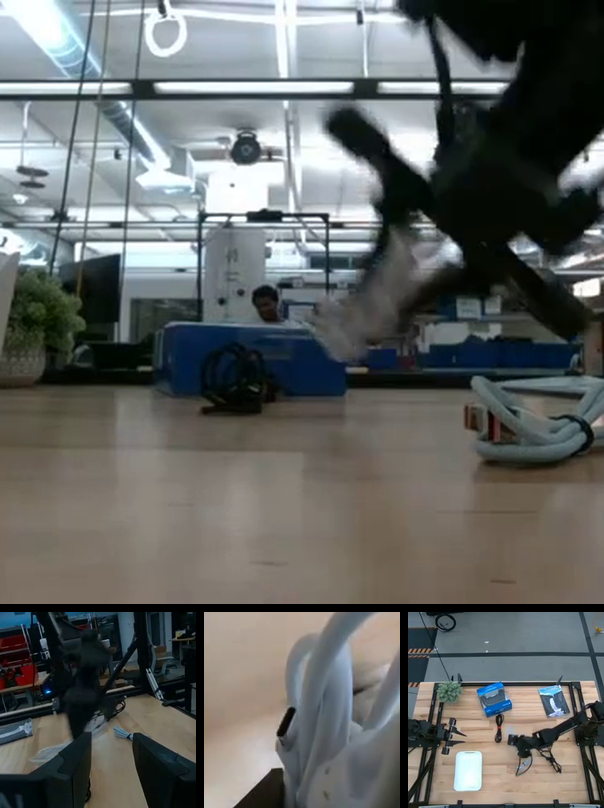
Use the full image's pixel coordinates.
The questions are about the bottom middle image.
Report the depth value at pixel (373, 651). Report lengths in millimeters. 219 millimeters, roughly.
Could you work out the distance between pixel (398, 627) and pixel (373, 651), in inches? approx 1 inch
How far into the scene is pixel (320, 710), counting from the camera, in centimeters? I'd estimate 9 centimeters.
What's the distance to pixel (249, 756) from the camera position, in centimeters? I'd estimate 18 centimeters.
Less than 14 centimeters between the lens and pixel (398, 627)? no
